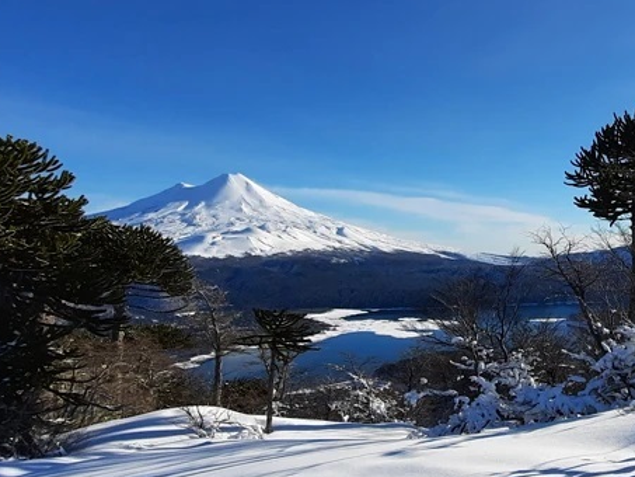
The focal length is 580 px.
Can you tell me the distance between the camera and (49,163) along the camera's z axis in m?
14.8

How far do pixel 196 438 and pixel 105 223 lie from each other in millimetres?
7223

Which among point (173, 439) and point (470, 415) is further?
point (173, 439)

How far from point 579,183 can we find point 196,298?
14.0 m

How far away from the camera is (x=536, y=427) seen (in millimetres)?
5727

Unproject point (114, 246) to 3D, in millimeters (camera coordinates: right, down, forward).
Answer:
(-4707, 109, 16894)

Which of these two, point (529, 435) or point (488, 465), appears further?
point (529, 435)

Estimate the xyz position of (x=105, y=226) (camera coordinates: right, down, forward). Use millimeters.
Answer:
(-4939, -394, 16989)

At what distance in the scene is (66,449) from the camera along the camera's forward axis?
12.6m

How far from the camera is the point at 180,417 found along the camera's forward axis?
50.5 feet

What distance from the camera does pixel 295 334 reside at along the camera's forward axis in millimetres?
15479

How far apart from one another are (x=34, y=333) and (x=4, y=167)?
136 inches

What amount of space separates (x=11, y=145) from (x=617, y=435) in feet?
44.3

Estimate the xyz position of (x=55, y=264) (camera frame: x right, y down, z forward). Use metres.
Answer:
(-5.09, 0.46, 14.44)

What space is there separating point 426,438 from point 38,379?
10.2m

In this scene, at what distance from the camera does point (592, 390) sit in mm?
6488

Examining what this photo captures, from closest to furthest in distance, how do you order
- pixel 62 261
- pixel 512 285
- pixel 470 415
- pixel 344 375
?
pixel 470 415
pixel 62 261
pixel 512 285
pixel 344 375

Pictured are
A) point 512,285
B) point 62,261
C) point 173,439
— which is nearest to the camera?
point 173,439

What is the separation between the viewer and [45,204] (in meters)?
15.1

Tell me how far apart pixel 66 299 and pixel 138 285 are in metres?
3.92

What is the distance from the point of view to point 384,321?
6430 centimetres

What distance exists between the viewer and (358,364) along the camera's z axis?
34.5 m

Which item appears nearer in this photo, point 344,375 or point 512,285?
point 512,285
